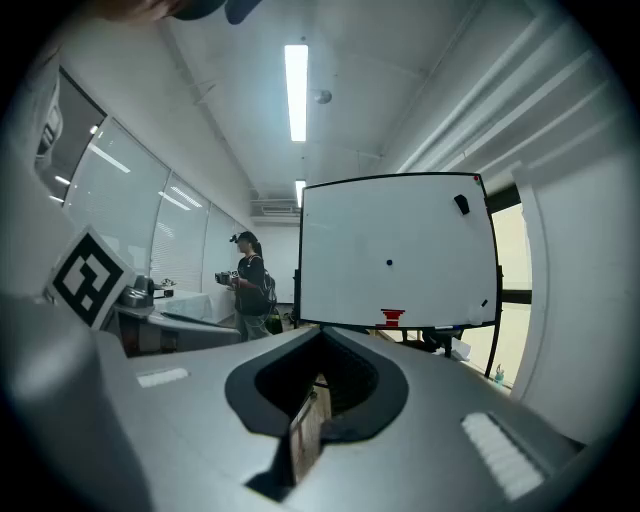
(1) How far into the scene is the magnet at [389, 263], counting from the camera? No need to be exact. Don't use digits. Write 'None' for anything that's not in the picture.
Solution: Seventy-eight centimetres.
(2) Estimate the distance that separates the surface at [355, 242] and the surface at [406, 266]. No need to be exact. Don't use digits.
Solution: Thirty-one centimetres.
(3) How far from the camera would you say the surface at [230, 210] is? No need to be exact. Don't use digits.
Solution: Three hundred twenty-two centimetres.
